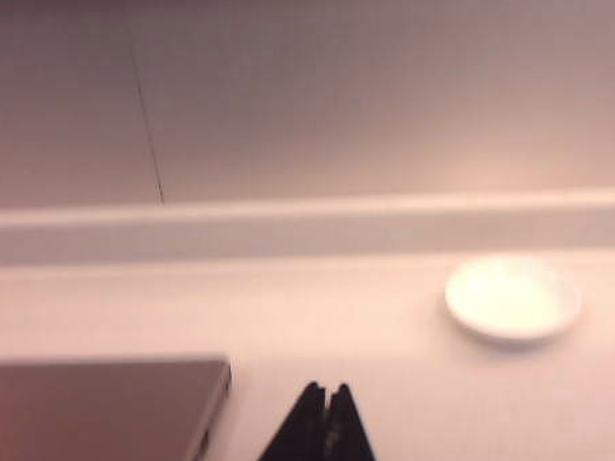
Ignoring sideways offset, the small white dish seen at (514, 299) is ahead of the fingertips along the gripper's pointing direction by 30.5 cm.
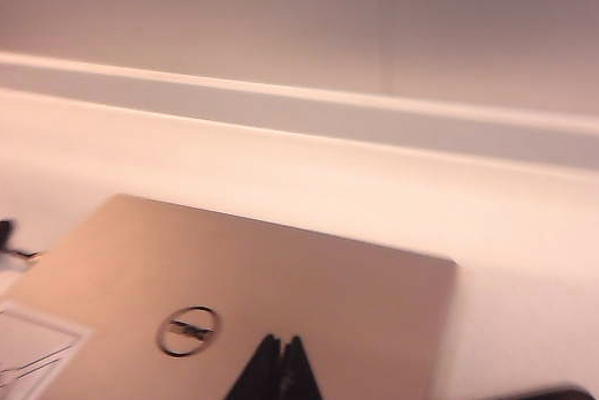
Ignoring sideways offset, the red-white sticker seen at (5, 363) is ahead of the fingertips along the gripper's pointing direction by 15.7 cm.
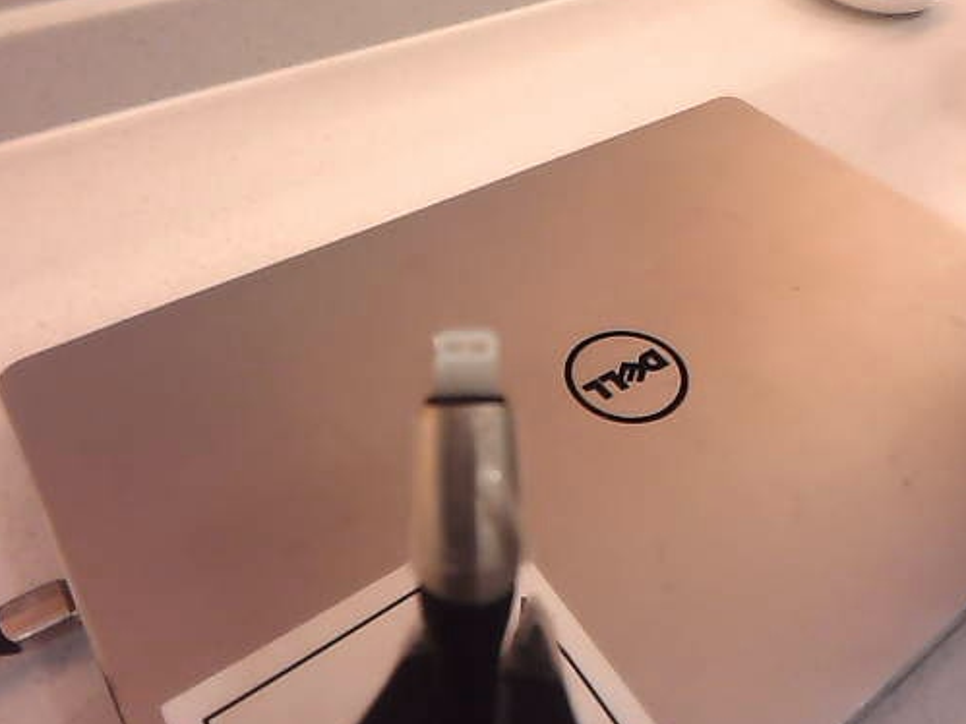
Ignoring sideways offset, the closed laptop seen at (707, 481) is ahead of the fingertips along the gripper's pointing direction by 13.2 cm.
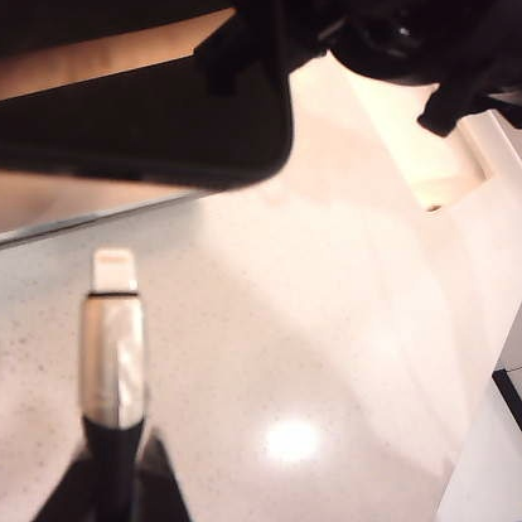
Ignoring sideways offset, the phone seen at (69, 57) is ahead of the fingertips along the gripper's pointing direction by 3.2 cm.
